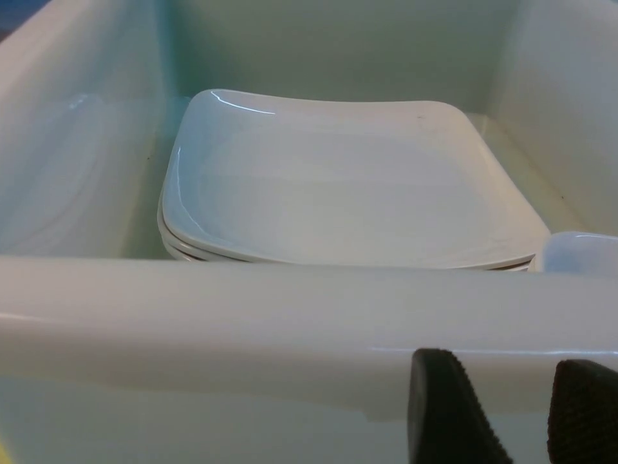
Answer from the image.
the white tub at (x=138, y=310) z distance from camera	12cm
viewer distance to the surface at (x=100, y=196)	32cm
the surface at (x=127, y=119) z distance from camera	38cm
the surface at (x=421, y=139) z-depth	45cm
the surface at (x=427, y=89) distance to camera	56cm
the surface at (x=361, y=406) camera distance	12cm
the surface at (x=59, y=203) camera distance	26cm
